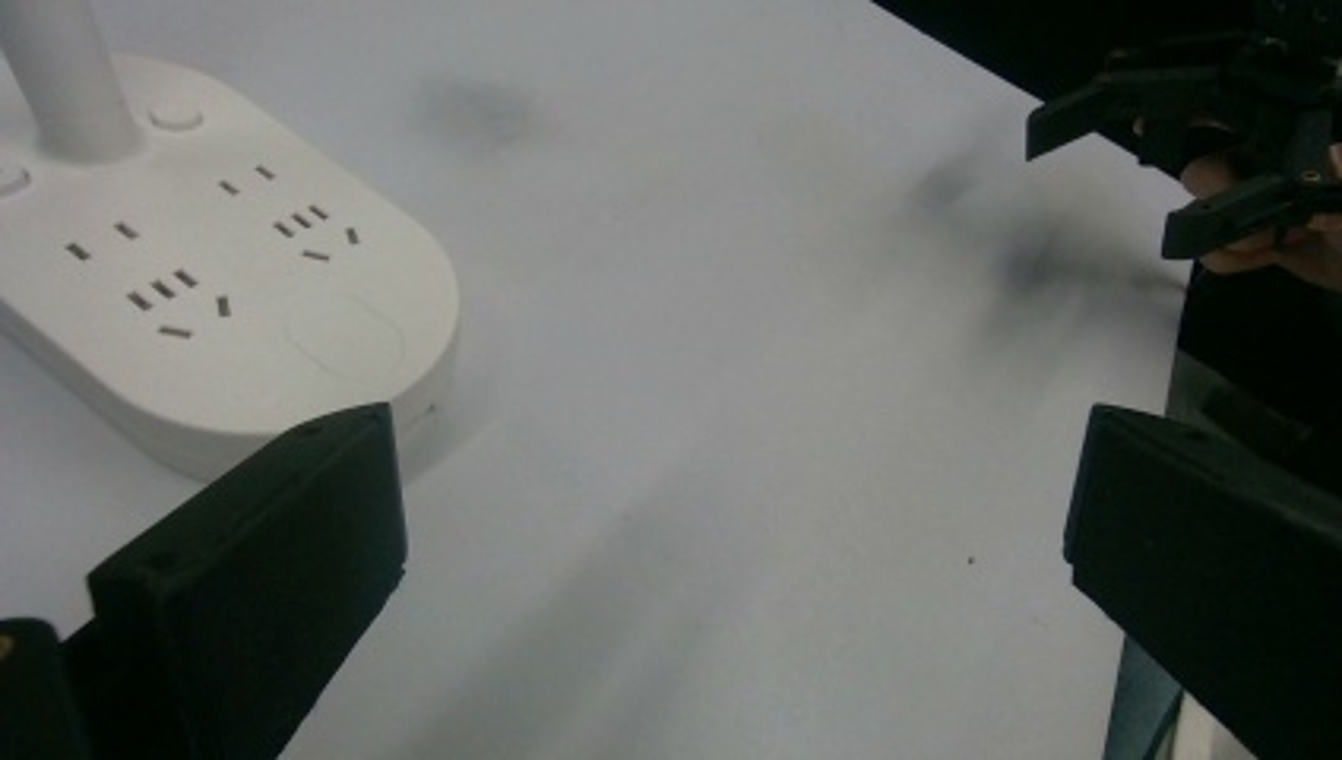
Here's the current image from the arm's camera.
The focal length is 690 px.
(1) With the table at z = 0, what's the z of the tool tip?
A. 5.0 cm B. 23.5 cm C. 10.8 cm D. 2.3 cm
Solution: C. 10.8 cm
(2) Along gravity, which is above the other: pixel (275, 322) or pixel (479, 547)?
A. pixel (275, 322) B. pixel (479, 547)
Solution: A. pixel (275, 322)
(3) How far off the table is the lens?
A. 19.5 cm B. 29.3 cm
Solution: A. 19.5 cm
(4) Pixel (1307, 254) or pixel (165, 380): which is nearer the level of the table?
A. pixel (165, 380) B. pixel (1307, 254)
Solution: A. pixel (165, 380)
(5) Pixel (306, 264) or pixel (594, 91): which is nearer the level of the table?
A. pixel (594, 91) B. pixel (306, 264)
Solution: A. pixel (594, 91)
